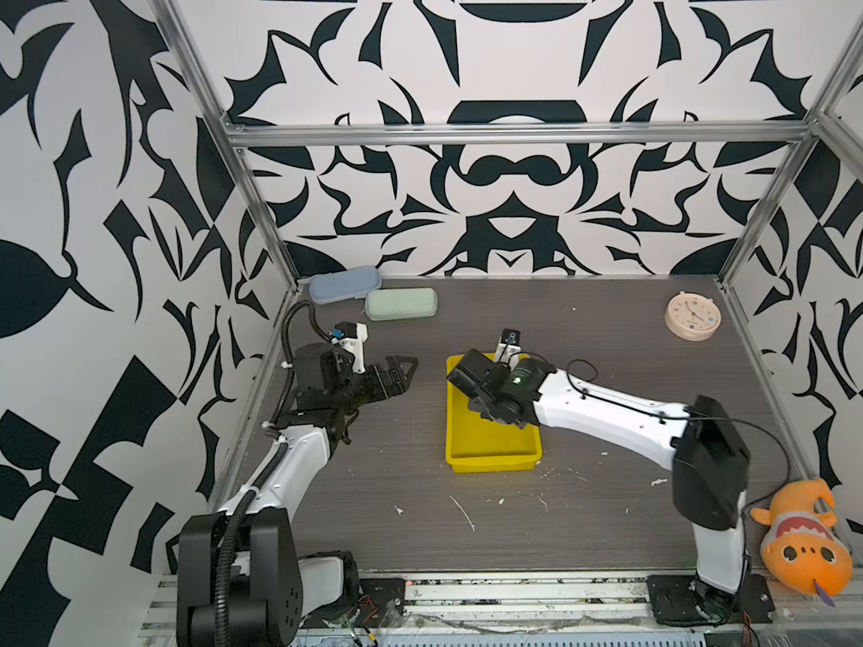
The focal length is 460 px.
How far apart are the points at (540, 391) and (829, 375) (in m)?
0.685
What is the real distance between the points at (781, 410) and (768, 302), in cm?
25.7
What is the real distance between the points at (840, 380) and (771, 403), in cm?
17.6
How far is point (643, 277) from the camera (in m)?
1.275
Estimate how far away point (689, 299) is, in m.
1.153
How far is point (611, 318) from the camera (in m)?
1.144
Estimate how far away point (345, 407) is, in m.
0.731
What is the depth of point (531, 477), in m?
0.896
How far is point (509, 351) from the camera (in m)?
0.778
